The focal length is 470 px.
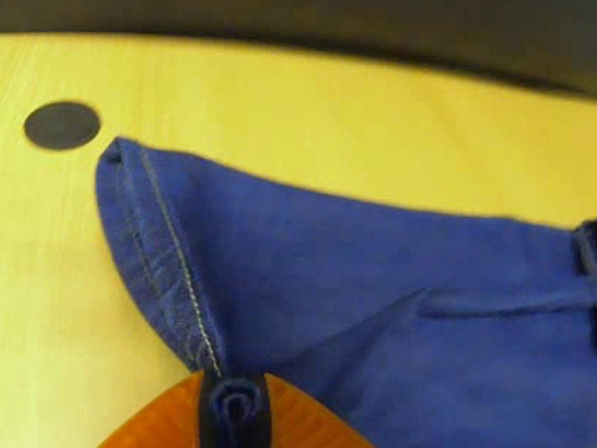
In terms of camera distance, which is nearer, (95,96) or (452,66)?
(95,96)

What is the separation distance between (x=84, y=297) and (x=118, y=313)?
0.019m

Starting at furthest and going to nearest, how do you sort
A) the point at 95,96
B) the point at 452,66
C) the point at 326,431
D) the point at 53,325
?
the point at 452,66 → the point at 95,96 → the point at 53,325 → the point at 326,431

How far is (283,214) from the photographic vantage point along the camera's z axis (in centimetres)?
25.5

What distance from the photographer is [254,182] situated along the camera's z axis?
0.264m

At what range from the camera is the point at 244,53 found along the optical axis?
371mm

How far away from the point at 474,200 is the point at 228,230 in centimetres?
18.9

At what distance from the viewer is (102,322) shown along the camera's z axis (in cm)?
20.1

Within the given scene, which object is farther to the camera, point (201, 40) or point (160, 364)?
point (201, 40)

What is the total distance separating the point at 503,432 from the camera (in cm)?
19.2

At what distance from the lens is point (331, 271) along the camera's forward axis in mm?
240

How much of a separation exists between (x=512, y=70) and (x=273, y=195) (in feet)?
1.299

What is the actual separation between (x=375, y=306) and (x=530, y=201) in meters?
0.200

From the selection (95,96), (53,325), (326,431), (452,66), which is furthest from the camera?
(452,66)

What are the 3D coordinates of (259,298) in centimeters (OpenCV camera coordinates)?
(-1.8, 4.1, 21.9)

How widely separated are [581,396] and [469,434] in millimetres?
86

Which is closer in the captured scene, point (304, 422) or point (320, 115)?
point (304, 422)

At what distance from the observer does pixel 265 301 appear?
0.718 ft

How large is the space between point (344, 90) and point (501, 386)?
282 mm

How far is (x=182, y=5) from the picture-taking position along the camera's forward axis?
324mm

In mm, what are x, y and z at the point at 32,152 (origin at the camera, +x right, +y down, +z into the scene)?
(-165, -49, 252)

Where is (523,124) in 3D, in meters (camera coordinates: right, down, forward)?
(0.233, -0.109, 0.426)

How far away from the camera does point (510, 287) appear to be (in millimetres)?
256
